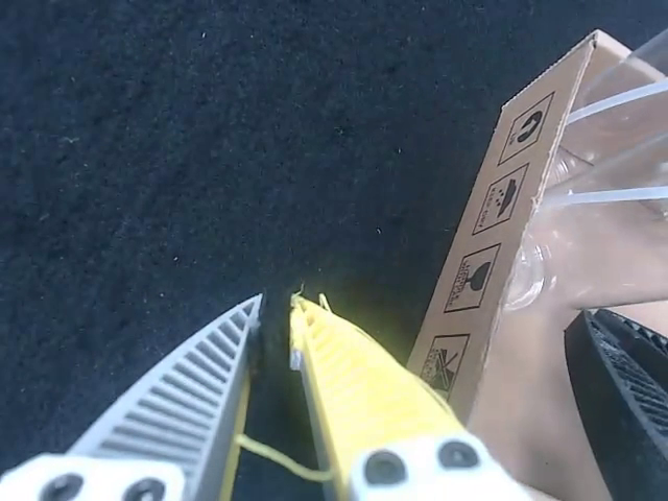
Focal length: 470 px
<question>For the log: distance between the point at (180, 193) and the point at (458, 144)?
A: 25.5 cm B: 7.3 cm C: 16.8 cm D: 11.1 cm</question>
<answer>D</answer>
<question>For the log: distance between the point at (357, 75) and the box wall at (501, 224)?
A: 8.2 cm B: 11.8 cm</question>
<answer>A</answer>
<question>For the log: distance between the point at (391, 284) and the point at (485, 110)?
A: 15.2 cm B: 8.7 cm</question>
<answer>B</answer>
